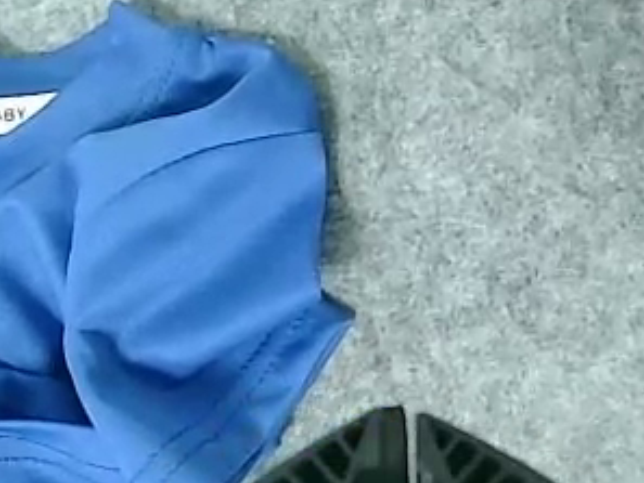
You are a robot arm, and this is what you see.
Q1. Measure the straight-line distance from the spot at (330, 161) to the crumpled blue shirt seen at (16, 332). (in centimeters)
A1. The Euclidean distance from the spot at (330, 161) to the crumpled blue shirt seen at (16, 332) measures 9.8 centimeters.

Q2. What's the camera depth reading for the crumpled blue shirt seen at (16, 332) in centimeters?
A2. The range from the camera to the crumpled blue shirt seen at (16, 332) is 28.2 centimeters.

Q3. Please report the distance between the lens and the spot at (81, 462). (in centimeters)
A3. The image puts the spot at (81, 462) at a depth of 26.7 centimeters.

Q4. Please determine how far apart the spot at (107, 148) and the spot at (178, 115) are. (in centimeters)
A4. The spot at (107, 148) and the spot at (178, 115) sit about 2.3 centimeters from each other.

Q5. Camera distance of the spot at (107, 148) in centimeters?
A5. The spot at (107, 148) is at a depth of 26.5 centimeters.

